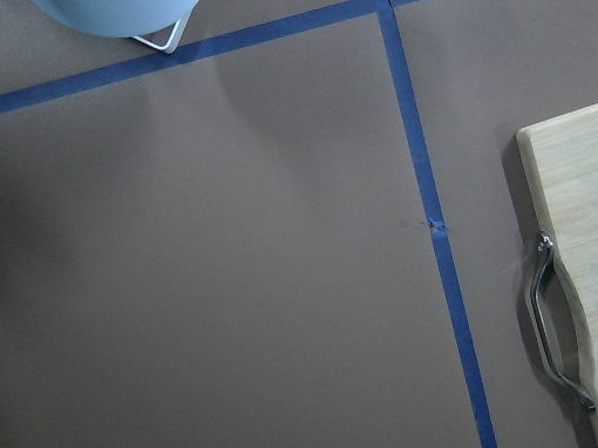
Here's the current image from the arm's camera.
**From this vantage point, how far off is the spot at pixel <341, 379>?**
Close to 32 cm.

**What's the depth of the spot at pixel <9, 12> in this frame?**
30 cm or so.

**How far does the spot at pixel <12, 272> lie from the point of view of this shot?**
Depth: 31 cm.

